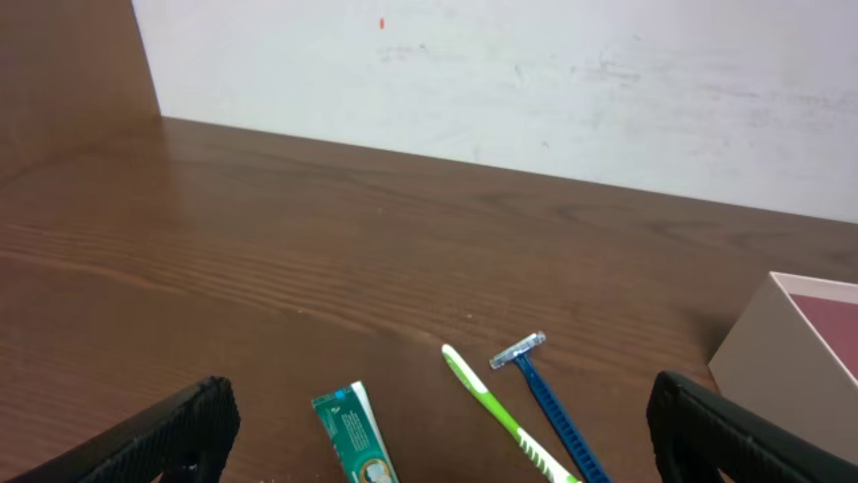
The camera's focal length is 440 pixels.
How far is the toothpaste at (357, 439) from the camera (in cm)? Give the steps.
Actual size ≈ 2.7 cm
Opposite edges: (333, 449), (380, 431)
Apparent size = √((380 − 333)² + (449 − 431)²) = 50 px
Distance = focal length × actual size ÷ apparent size = 440 × 2.7 ÷ 50 = 23.8 cm
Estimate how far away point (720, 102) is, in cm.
51.2
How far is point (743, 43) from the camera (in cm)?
47.6
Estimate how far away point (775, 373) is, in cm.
25.7
